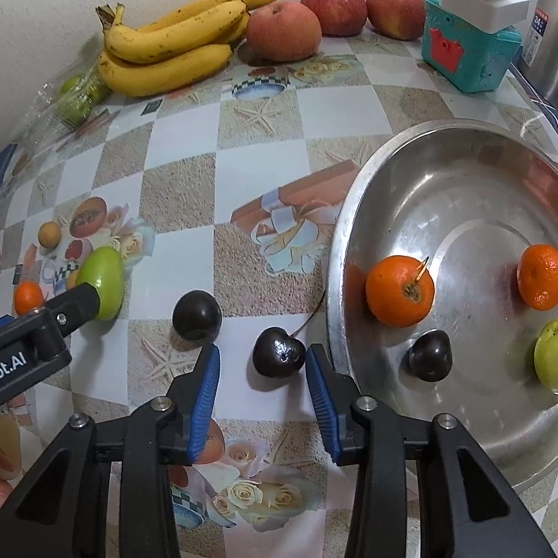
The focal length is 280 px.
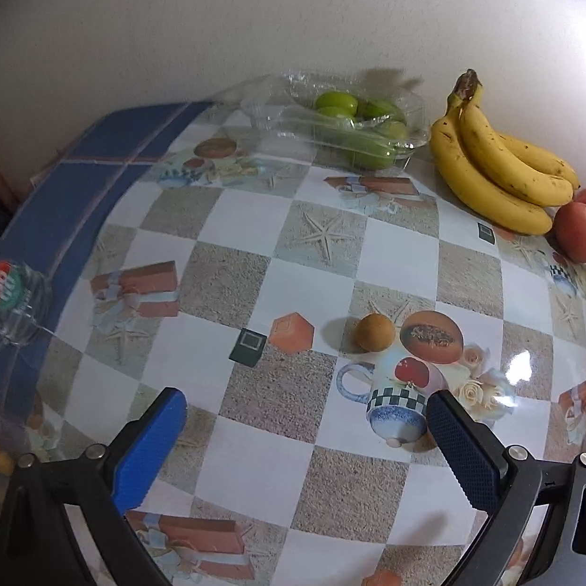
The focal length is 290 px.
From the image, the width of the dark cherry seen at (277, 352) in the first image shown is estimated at 0.026 m.
